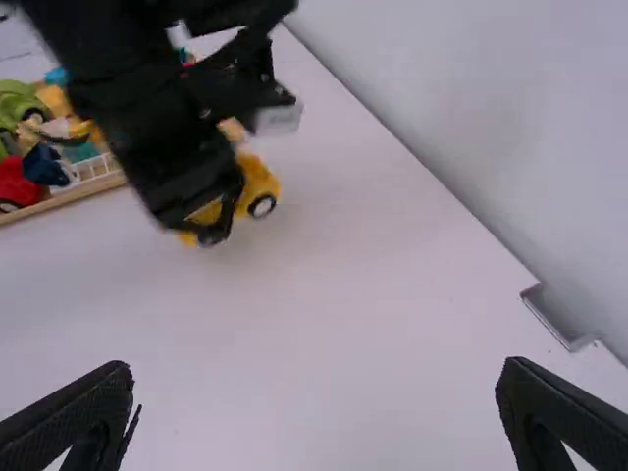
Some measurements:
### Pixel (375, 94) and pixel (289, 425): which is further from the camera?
It would be pixel (375, 94).

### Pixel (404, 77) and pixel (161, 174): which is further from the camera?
It would be pixel (404, 77).

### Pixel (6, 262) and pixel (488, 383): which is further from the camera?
It would be pixel (6, 262).

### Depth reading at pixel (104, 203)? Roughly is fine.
About 44 centimetres from the camera.

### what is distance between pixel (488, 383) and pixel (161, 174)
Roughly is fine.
Looks like 30 centimetres.

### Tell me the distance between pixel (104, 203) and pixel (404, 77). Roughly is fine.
Close to 39 centimetres.

